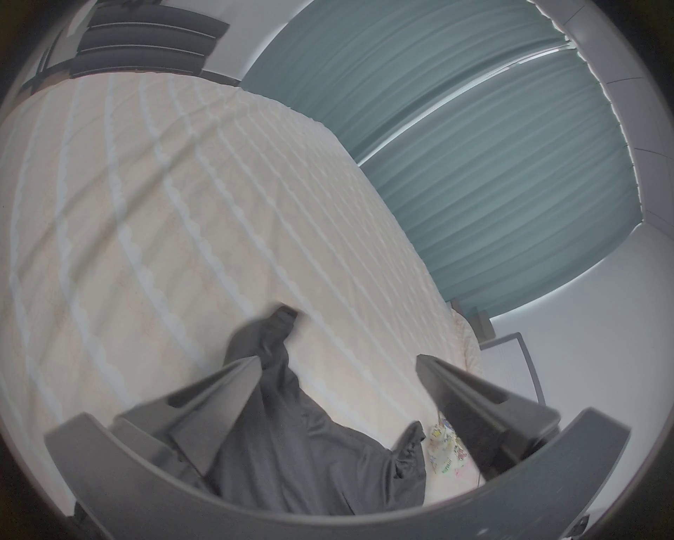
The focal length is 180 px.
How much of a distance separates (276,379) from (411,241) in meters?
1.45

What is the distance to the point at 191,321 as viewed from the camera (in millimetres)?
147

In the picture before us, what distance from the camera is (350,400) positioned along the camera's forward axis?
0.796ft

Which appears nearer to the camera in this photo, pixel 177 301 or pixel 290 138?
pixel 177 301

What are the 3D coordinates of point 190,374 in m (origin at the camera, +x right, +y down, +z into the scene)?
(-0.134, 0.096, 0.124)

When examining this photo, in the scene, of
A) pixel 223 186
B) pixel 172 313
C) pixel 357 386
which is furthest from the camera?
pixel 357 386

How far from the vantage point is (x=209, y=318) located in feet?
0.53

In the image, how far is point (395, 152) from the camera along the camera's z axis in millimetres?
1143

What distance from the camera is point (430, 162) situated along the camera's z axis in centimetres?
108.9

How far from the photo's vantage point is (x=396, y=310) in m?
0.49

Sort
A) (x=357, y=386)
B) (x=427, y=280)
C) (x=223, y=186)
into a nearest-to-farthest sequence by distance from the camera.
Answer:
(x=223, y=186)
(x=357, y=386)
(x=427, y=280)

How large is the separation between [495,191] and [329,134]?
1205mm

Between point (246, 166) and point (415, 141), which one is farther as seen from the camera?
point (415, 141)

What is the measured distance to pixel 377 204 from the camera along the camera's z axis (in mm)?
874

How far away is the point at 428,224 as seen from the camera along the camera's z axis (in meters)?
1.29

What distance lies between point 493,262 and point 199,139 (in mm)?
1823

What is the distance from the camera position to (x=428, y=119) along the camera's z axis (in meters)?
0.94

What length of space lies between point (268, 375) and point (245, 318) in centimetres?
6.8

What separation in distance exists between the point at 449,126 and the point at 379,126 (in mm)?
499

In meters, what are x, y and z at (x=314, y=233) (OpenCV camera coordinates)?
(-0.046, -0.073, 0.363)

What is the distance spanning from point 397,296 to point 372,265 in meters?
0.13

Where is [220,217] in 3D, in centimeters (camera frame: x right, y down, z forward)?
(-15.8, -7.1, 21.8)

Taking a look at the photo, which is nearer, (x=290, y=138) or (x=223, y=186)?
(x=223, y=186)
